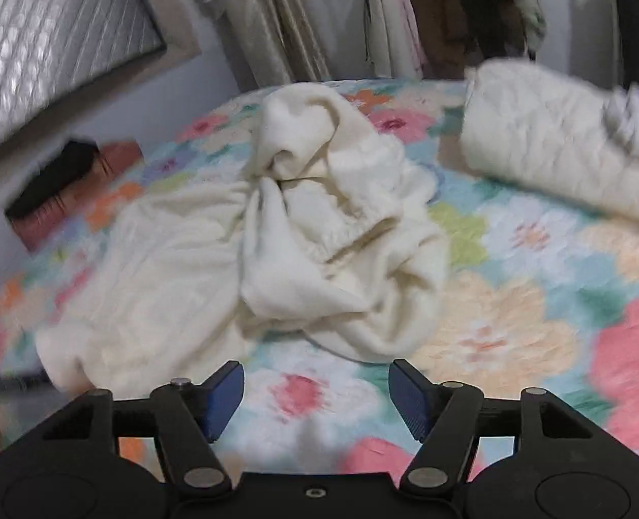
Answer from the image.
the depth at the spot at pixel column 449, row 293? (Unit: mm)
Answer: It's about 349 mm away.
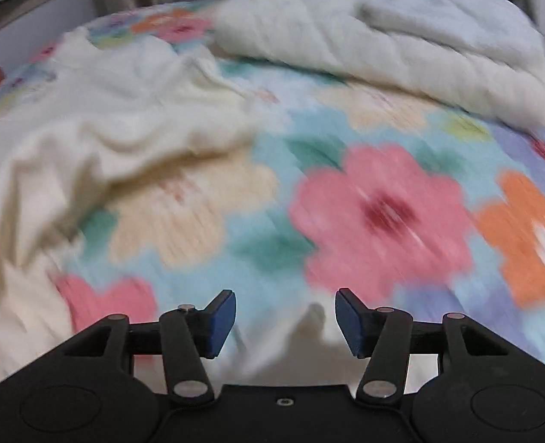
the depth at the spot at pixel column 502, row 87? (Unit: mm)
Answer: It's about 308 mm away.
